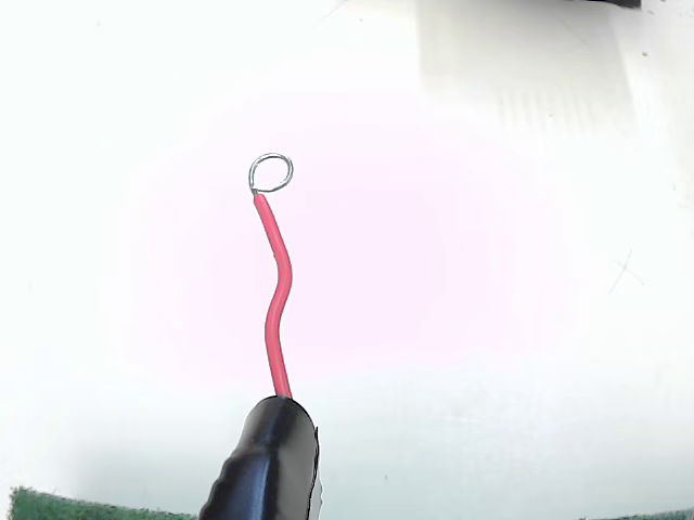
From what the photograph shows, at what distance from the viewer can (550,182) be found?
0.27m

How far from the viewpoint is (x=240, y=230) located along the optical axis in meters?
0.26

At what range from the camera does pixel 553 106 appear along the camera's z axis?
284 millimetres

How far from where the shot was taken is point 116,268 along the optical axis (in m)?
0.25

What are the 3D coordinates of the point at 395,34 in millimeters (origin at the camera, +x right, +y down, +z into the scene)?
(12, -95, 298)

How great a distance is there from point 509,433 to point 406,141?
0.11 m

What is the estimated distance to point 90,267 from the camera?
25.2cm

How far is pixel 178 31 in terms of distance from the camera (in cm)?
29.8

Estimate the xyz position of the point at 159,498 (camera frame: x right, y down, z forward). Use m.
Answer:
(-0.066, 0.075, 0.218)

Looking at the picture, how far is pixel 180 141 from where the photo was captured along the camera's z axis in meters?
0.27

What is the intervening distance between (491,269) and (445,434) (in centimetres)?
6.0

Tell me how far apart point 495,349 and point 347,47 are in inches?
5.40

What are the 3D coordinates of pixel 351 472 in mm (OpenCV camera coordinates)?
(-5, 65, 224)

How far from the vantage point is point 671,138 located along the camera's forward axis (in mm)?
280

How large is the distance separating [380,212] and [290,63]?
77mm

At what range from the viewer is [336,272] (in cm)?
25.2

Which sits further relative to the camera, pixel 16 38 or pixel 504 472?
pixel 16 38

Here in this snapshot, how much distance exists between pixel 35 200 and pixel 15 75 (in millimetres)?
72

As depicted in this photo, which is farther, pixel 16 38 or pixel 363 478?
pixel 16 38

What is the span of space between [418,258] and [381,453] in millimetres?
68
